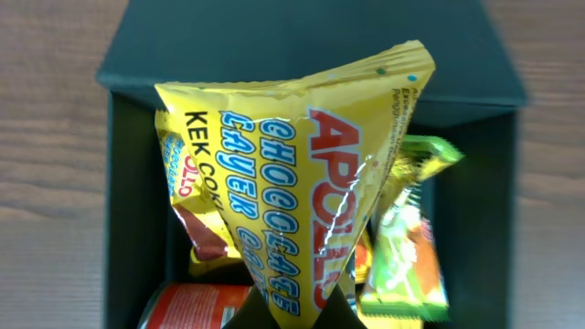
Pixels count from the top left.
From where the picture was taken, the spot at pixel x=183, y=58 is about 13.5 centimetres away.
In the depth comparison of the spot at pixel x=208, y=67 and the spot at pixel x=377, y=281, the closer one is the spot at pixel x=208, y=67.
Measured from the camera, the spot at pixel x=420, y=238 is 17.5 centimetres away.
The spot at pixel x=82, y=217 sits 20.4 centimetres from the camera.
